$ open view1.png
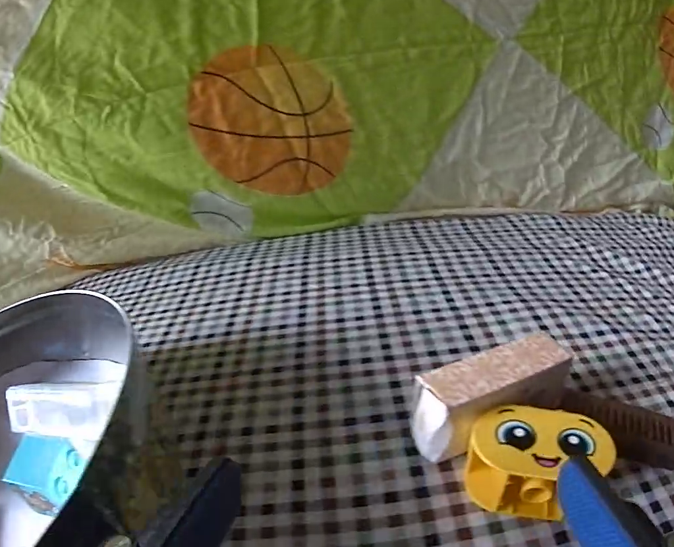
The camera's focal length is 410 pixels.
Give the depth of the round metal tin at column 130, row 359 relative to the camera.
15.6 cm
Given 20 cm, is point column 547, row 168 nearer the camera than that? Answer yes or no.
No
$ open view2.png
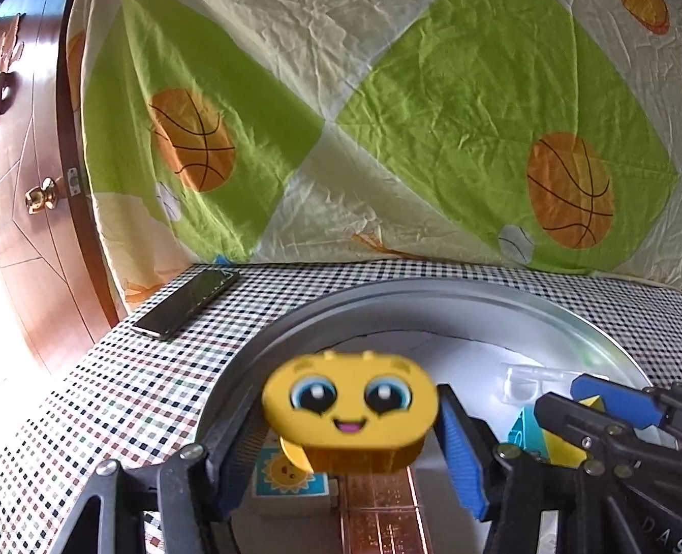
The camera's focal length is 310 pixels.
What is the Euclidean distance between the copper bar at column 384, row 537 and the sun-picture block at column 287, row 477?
5.6 cm
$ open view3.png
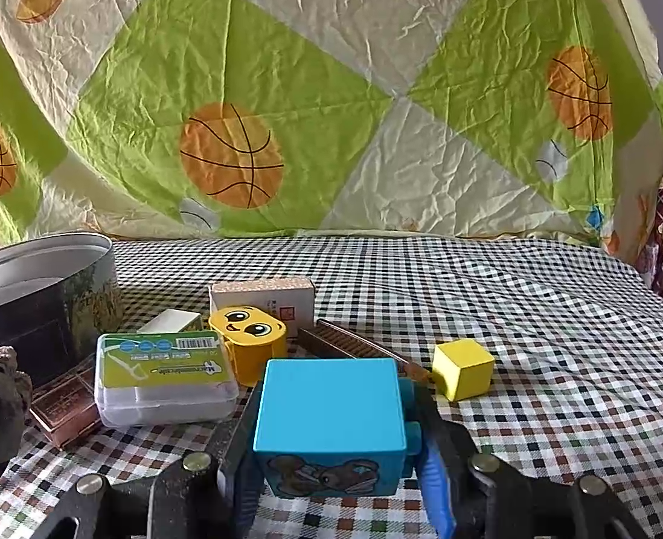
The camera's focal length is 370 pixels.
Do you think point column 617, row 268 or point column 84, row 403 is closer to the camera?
Point column 84, row 403
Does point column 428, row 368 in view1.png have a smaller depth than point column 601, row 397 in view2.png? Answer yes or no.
No
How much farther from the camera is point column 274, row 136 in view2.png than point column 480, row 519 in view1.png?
23.1 cm
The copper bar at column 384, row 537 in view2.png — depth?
10.5 cm
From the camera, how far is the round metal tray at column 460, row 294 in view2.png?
24.3 cm
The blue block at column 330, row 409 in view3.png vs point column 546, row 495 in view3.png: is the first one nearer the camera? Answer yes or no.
No
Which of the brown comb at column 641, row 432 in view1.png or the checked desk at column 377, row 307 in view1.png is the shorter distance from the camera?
The brown comb
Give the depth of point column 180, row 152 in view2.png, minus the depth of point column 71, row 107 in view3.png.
-9.5 cm
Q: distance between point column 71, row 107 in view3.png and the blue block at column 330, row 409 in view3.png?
64.6 cm
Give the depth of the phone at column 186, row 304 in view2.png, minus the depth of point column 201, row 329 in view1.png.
6.2 cm
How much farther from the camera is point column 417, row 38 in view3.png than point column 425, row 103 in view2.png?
13.3 cm
